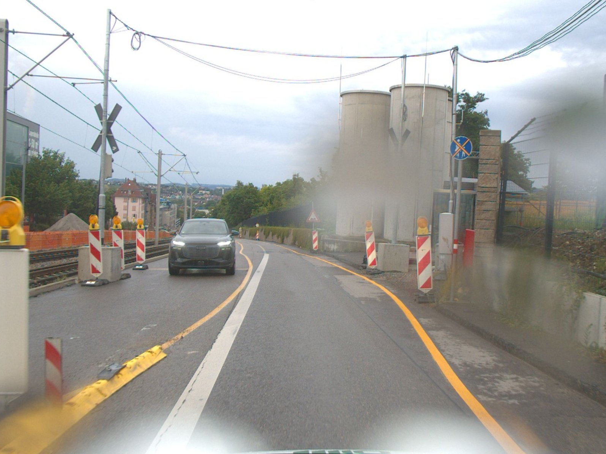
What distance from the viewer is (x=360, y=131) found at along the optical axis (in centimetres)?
3540

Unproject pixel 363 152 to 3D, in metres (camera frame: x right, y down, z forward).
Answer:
(3.53, -4.14, 35.43)

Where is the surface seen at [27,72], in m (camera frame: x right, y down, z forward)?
(-8.59, -4.59, 19.16)

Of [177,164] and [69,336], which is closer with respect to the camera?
[69,336]

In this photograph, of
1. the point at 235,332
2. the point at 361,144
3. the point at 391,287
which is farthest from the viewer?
the point at 361,144

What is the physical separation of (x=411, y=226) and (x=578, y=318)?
83.7 feet

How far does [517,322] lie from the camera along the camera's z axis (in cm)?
909

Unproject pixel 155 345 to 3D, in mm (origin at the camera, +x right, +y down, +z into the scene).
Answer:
(-1845, 1415, 7683)

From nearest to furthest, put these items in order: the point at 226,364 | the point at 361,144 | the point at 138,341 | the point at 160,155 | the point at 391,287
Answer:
the point at 226,364 → the point at 138,341 → the point at 391,287 → the point at 361,144 → the point at 160,155

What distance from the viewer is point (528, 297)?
29.8ft

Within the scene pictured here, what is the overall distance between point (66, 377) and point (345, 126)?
32.6 meters

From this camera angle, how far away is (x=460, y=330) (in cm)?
898

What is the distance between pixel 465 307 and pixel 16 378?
8.12 meters

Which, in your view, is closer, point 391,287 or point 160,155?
point 391,287

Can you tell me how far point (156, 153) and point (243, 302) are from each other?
4029 centimetres

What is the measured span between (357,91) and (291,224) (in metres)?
32.9

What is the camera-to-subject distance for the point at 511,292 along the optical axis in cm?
972

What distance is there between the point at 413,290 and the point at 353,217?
2141 centimetres

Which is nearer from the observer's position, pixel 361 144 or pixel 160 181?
pixel 361 144

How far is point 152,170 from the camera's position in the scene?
163ft

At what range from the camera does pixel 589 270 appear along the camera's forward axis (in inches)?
338

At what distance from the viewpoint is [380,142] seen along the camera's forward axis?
3551cm

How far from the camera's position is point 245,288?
14.6 meters
